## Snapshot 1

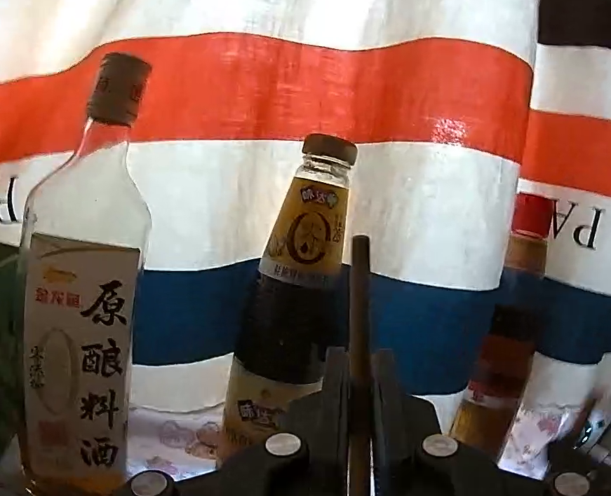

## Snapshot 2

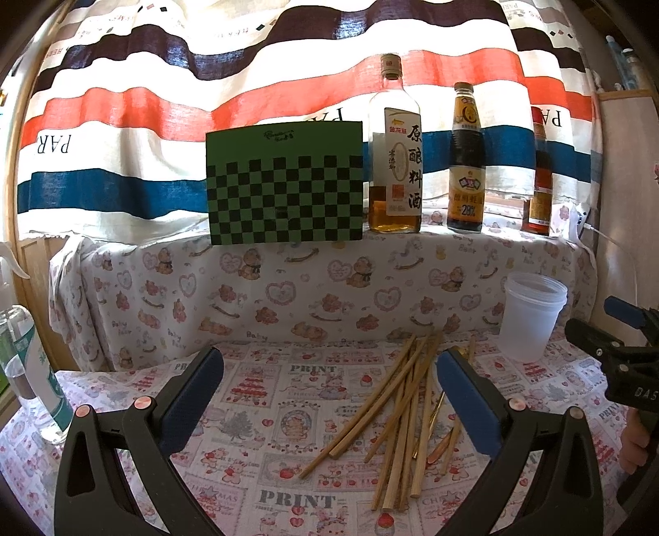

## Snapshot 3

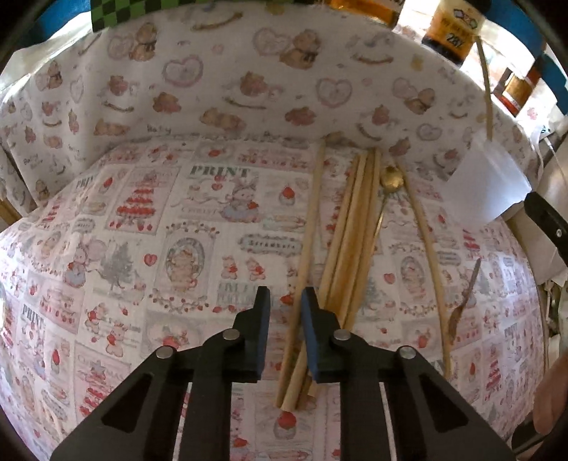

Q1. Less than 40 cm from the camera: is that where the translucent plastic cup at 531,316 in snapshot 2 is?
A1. Yep.

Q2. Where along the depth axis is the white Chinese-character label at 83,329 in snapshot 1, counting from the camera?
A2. 19.6 cm.

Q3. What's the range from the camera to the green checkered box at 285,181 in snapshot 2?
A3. About 25.2 cm.

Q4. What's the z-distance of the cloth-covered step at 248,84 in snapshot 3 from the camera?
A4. About 15.3 cm.

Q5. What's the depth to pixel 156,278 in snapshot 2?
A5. Around 30.3 cm.

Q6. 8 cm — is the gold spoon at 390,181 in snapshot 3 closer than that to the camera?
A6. Nope.

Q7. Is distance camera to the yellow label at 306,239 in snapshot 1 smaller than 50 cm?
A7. Yep.

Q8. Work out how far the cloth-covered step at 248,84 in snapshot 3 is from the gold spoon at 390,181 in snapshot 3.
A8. About 16.4 cm, straight-line.

